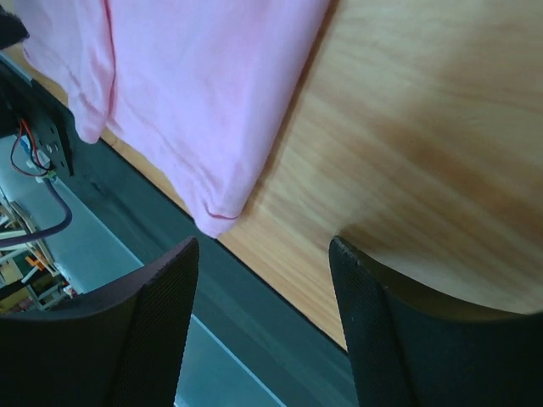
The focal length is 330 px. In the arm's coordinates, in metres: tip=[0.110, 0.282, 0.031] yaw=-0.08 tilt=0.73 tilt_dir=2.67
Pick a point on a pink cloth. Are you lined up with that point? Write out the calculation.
Pink cloth: pixel (191, 80)
Where the gripper would land if lowered vertically: (290, 226)
Error right in the picture ≈ -0.059 m
Error up in the picture ≈ 0.060 m
Picture right, in the arm's axes = (cos(yaw), sin(yaw)) = (cos(-0.08), sin(-0.08)) = (0.997, -0.080)
Picture up, in the arm's axes = (-sin(yaw), cos(yaw)) = (0.080, 0.997)
Move = error right × picture right + error up × picture up = -0.059 × (0.997, -0.080) + 0.060 × (0.080, 0.997) = (-0.054, 0.065) m
Target = tip + move = (0.110, 0.282) + (-0.054, 0.065) = (0.056, 0.347) m
Distance to move = √((-0.054)² + 0.065²) = 0.085 m
Lined up (within 0.02 m)? 0.085 ≥ 0.02, so no
